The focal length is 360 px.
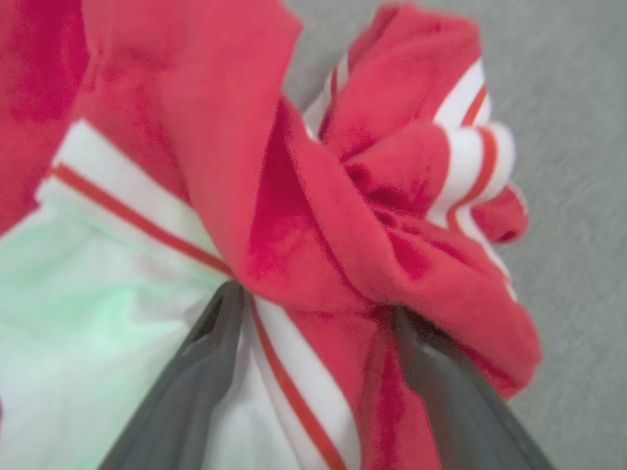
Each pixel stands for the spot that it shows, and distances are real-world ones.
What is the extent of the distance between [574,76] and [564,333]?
13.3 cm

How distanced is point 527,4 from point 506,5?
0.55 inches

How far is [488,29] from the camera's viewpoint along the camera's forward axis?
0.178 m

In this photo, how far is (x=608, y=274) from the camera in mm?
161

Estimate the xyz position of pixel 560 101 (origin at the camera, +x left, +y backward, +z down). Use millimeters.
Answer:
(-125, -177, -68)

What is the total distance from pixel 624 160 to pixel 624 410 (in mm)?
121

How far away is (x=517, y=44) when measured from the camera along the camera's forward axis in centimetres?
18.0

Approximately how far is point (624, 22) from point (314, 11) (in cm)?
18.6

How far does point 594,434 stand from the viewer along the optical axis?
0.146 m

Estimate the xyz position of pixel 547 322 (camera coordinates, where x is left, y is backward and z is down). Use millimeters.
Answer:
(-101, -152, 38)

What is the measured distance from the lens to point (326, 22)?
16.6 centimetres

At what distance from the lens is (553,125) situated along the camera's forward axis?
0.567ft

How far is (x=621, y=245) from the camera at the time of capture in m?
0.166

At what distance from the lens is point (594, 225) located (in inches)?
6.51

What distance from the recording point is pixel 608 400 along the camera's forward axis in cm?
15.0

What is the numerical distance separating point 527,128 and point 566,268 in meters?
0.069

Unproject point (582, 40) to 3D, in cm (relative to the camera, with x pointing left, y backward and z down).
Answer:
(-14.8, -18.9, -10.7)

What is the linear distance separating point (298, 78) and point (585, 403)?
0.187 m
